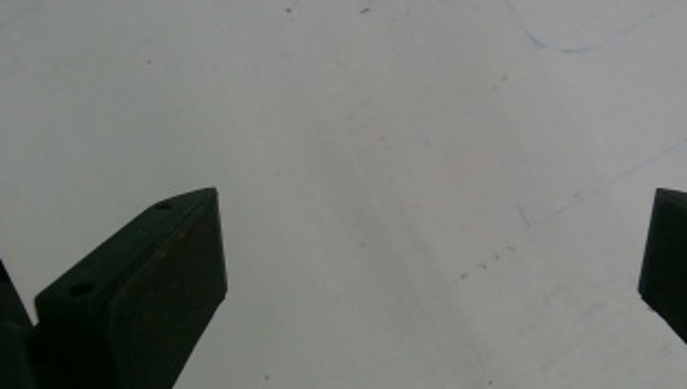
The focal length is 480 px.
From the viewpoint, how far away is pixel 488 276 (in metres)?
0.25

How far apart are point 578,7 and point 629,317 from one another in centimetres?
17.8

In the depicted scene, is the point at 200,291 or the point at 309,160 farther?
the point at 309,160

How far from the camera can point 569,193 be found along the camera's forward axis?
0.25m

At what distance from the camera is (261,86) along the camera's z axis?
257mm

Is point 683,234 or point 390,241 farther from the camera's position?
point 390,241

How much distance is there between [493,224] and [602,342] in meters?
0.09

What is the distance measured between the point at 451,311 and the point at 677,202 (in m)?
0.18

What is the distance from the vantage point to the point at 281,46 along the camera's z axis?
0.845 feet

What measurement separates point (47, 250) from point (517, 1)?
0.930ft

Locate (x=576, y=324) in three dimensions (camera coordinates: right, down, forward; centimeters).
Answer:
(12.8, 7.2, 25.2)

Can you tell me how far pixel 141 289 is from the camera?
6.9cm

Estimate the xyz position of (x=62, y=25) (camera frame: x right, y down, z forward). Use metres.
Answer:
(-0.146, -0.089, 0.259)

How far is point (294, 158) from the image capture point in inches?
10.05

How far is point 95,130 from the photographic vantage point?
0.26 metres

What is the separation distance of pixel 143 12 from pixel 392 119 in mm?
144

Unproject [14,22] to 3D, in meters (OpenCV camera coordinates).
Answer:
(-0.170, -0.089, 0.259)

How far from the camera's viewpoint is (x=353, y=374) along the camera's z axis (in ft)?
0.82

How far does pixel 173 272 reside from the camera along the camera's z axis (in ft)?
0.26

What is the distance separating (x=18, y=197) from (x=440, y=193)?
0.711 feet

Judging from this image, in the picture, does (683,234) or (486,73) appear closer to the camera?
(683,234)
